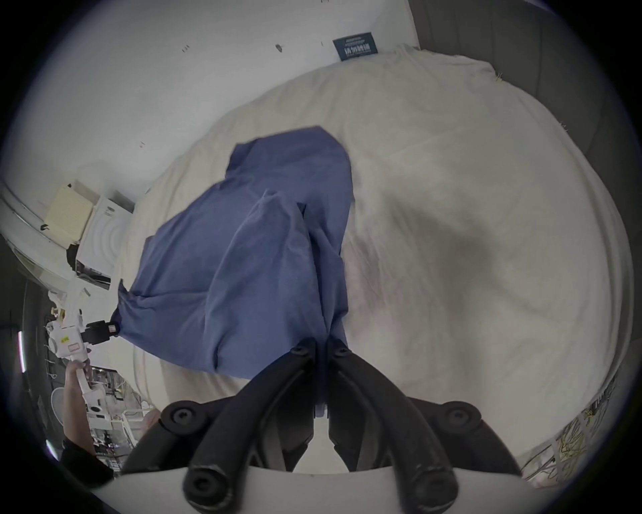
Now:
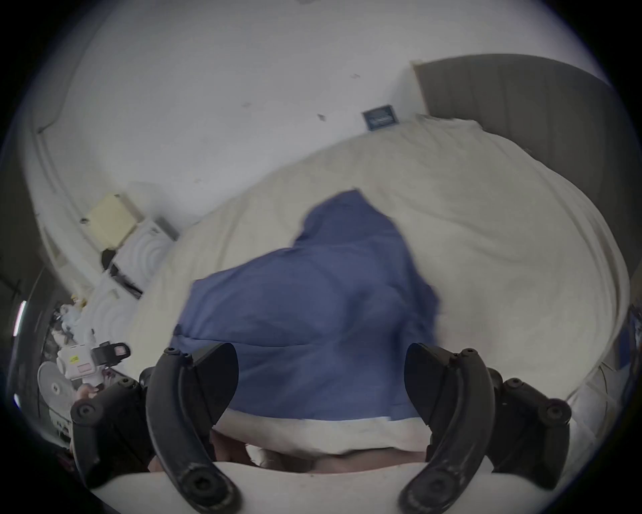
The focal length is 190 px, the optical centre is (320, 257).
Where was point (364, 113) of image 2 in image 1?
[336, 41]
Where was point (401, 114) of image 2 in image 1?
[383, 44]
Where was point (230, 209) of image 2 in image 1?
[175, 172]
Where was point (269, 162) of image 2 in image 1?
[218, 107]
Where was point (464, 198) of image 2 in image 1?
[481, 179]
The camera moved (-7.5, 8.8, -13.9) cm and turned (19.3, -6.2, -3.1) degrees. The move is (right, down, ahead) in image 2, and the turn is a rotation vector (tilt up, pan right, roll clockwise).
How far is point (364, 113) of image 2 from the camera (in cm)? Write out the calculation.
Same point in image 1: (336, 41)
Lens distortion: too large to triangulate
Estimated depth ≈ 85.3 cm
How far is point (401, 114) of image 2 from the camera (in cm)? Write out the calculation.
Same point in image 1: (383, 44)
Lens distortion: too large to triangulate
Estimated depth ≈ 83.0 cm
